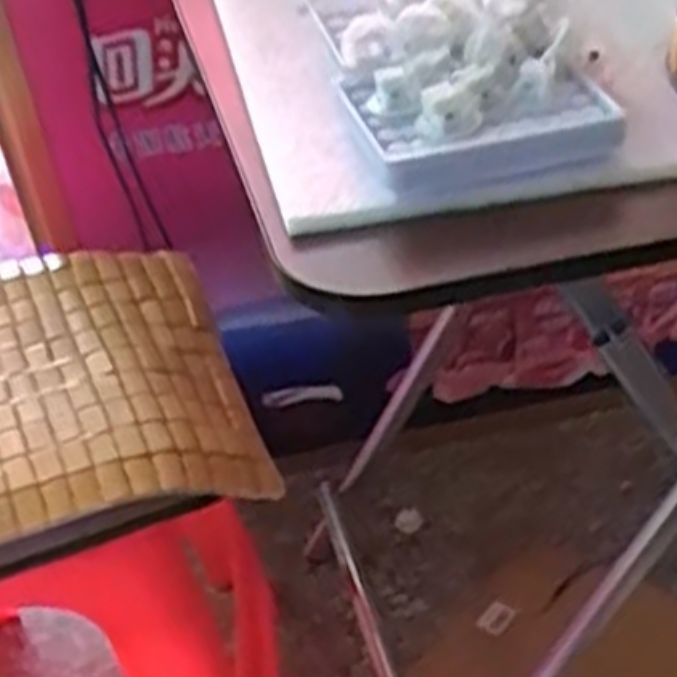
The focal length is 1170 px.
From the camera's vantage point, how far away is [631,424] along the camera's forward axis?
1.419 metres

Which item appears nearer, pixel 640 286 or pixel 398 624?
pixel 398 624

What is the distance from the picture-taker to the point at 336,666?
1268mm

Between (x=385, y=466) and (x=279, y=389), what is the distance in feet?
0.503

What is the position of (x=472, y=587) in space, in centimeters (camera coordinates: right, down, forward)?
(14.9, 27.9, 128.6)

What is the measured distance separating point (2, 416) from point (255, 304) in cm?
47.5

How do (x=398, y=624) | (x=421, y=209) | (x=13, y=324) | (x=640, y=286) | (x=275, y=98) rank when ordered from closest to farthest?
(x=421, y=209) → (x=275, y=98) → (x=13, y=324) → (x=398, y=624) → (x=640, y=286)

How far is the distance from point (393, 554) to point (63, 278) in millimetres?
540

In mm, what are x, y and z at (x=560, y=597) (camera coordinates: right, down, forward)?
(243, 284, 1247)

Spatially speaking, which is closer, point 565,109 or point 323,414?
point 565,109

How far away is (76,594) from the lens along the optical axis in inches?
32.08

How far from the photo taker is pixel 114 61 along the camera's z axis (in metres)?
1.106

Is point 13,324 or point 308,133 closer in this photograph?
point 308,133

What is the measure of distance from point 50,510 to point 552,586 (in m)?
0.646

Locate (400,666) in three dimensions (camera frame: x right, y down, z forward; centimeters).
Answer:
(6.4, 35.3, 123.2)

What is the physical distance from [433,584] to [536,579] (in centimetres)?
12.0

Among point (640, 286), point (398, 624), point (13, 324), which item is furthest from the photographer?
point (640, 286)

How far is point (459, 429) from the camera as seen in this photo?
1.425 metres

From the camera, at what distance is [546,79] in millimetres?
629

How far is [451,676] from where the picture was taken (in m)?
1.229

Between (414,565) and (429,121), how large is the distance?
31.61 inches

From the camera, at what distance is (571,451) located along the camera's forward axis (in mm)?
1425

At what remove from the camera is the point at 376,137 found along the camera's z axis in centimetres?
61.3
